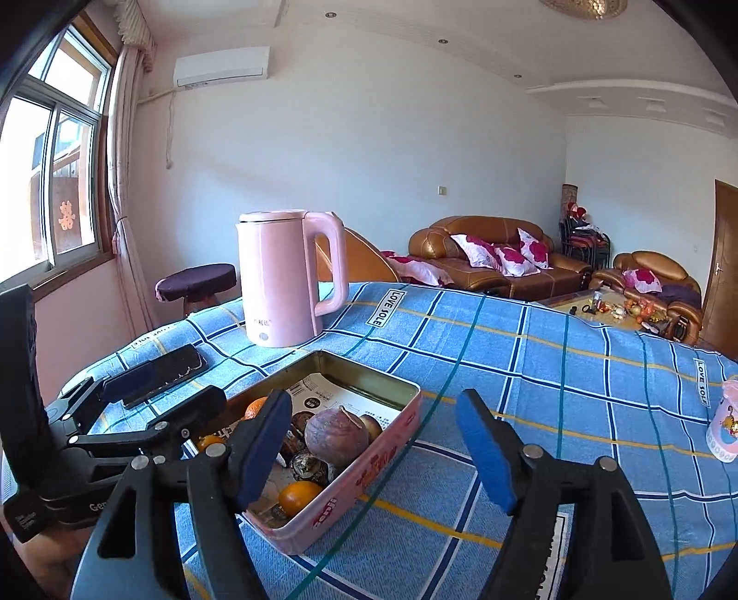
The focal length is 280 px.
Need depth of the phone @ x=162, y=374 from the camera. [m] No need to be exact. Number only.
0.3

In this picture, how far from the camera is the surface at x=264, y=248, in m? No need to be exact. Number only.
0.4

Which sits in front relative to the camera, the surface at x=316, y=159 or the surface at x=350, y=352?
surface at x=350, y=352

